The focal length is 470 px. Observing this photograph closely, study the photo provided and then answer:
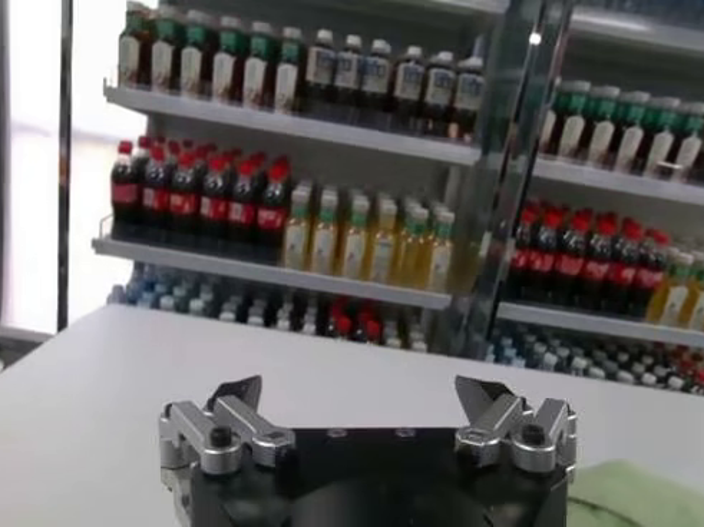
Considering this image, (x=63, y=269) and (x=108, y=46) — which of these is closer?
(x=63, y=269)

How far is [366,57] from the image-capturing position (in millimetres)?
1092

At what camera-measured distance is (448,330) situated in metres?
1.190

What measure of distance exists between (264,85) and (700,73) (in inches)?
47.58

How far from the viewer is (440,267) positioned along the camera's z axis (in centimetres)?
118.0

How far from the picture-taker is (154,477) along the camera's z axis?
0.348 meters

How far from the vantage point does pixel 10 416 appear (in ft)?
1.247

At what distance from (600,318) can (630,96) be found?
21.47 inches

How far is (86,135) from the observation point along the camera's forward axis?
1.660m

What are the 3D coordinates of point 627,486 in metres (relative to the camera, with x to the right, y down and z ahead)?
(0.253, 0.205, 0.438)

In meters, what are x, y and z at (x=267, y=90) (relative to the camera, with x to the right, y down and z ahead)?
(-0.200, -0.405, 1.109)

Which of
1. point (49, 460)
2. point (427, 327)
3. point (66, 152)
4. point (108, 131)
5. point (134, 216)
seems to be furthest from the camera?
point (108, 131)

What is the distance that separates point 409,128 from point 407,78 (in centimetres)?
11.2

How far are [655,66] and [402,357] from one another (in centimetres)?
124.9

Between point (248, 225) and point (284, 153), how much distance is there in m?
0.372

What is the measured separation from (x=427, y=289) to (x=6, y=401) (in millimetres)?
931

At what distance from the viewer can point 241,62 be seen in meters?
1.089

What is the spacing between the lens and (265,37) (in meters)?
1.079

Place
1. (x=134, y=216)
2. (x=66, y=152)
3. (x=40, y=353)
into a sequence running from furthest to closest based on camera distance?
(x=134, y=216)
(x=66, y=152)
(x=40, y=353)

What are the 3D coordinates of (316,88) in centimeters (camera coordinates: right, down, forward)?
(-8.5, -41.0, 110.8)

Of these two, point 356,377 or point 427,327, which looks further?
point 427,327

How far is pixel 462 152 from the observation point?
1.099 m

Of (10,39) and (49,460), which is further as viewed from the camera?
(10,39)
